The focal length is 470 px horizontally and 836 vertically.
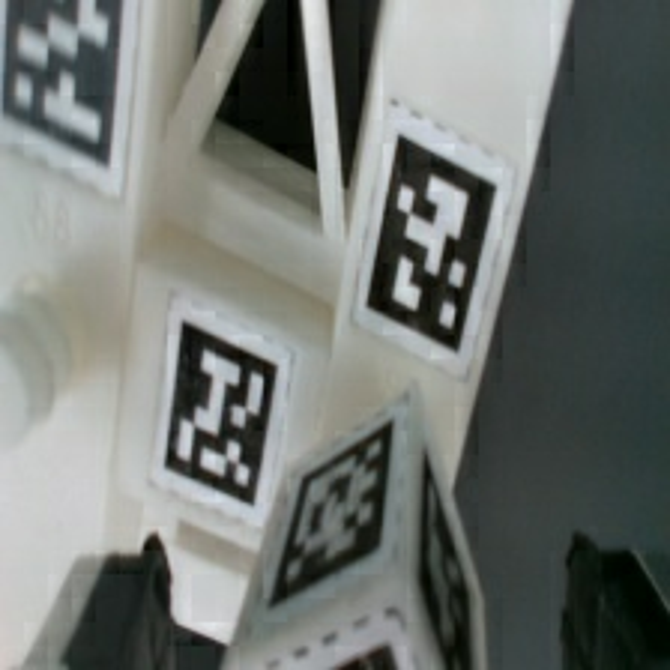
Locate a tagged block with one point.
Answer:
[354, 509]

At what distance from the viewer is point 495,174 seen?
89mm

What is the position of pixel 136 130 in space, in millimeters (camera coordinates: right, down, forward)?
(-37, -20, 86)

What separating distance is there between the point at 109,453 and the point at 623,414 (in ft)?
0.590

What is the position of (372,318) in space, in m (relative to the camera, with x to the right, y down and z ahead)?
(0.007, -0.001, 0.095)

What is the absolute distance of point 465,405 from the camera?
0.327 feet

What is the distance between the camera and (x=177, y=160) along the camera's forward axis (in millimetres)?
95

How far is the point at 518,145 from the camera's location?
0.089 metres

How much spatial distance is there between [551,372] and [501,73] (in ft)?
0.382

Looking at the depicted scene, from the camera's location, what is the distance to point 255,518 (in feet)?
0.339

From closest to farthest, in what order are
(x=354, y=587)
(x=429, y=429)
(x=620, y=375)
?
1. (x=354, y=587)
2. (x=429, y=429)
3. (x=620, y=375)

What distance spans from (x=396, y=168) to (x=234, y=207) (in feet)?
0.110

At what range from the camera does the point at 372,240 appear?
92mm

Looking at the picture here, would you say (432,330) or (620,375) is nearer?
(432,330)

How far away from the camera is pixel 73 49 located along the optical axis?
83mm

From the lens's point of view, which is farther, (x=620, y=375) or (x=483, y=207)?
(x=620, y=375)

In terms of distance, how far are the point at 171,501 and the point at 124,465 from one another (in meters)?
0.011

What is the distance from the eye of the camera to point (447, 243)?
92mm
